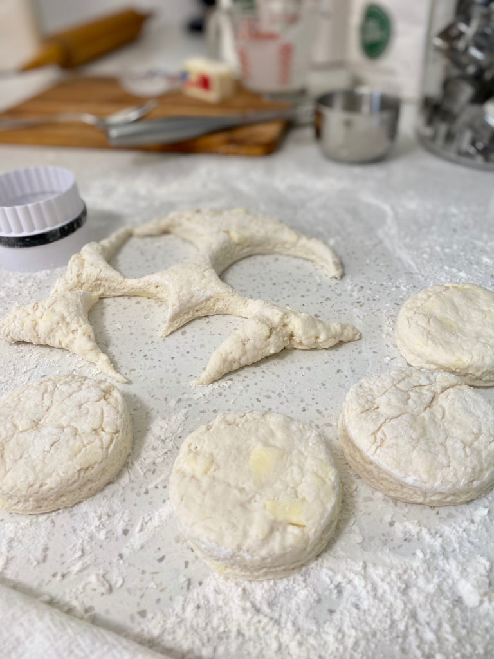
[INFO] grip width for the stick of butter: 3 centimeters
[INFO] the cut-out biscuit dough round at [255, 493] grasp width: 7 centimeters
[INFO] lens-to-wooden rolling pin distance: 73 centimeters
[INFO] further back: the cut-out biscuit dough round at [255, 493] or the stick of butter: the stick of butter
